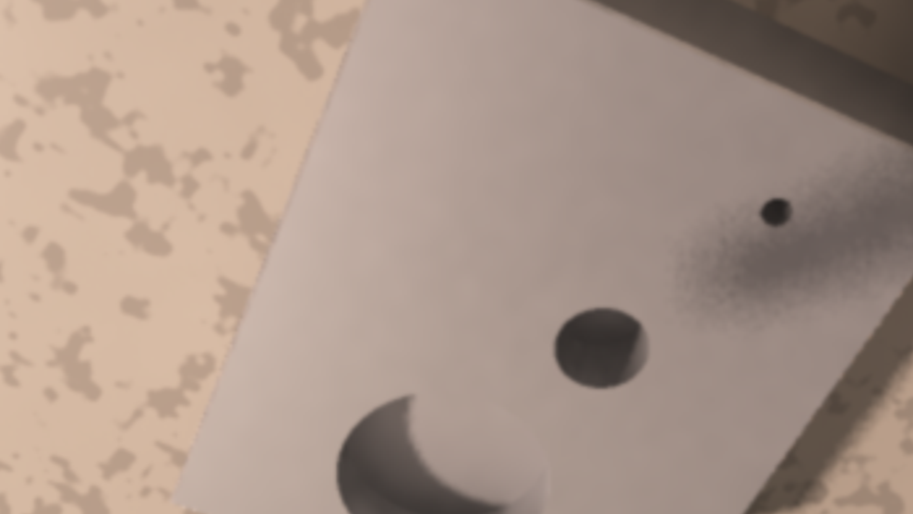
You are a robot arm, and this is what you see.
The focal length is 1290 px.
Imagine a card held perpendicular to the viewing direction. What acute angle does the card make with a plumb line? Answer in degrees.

61

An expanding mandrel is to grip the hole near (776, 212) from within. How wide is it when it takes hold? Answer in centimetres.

0.4

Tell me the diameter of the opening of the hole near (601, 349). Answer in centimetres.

1.3

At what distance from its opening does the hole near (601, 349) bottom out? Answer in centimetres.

1.2

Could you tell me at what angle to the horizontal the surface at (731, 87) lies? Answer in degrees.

1

